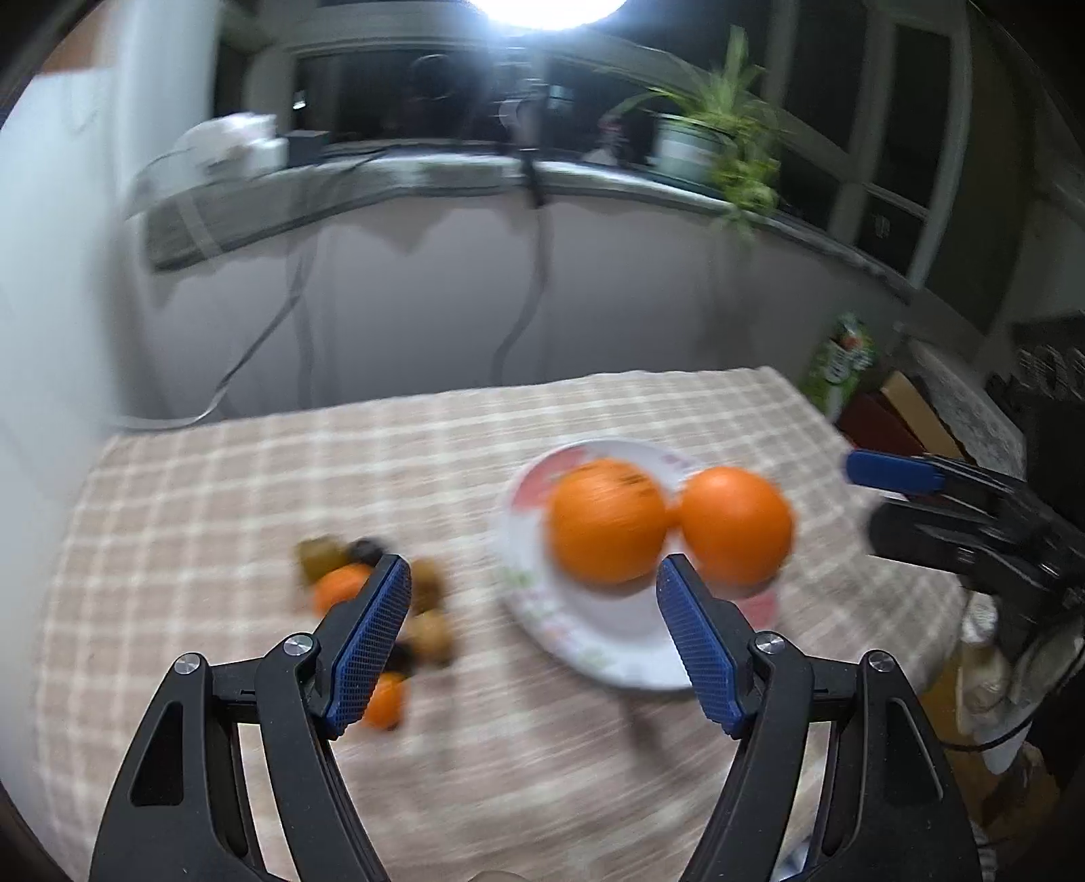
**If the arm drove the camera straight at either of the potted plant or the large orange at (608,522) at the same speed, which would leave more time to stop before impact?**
the potted plant

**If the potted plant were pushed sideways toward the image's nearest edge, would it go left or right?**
right

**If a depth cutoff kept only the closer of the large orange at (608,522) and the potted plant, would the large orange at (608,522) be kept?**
yes

